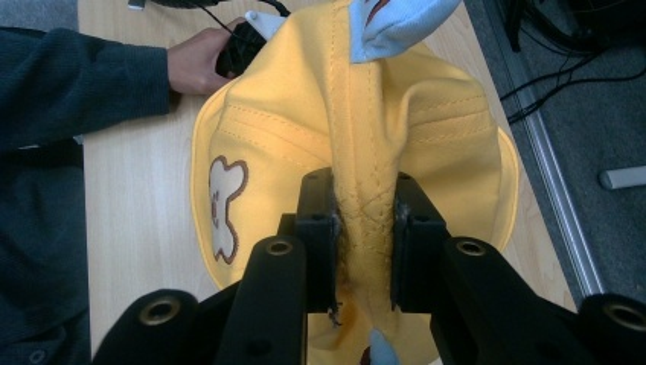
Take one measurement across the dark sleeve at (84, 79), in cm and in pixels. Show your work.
Real span ≈ 11.3 cm
Opposite edges: (84, 35), (84, 133)
Apparent span = 133 - 35 = 98 px
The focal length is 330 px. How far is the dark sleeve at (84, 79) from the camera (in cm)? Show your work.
Depth = focal length · real span / apparent span = 330 · 11.3 / 98 = 38.1 cm
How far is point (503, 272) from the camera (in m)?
0.06
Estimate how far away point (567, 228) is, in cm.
116.7
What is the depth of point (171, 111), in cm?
44.0
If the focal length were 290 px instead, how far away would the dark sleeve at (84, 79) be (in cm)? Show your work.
Depth = focal length · real span / apparent span = 290 · 11.3 / 98 = 33.4 cm
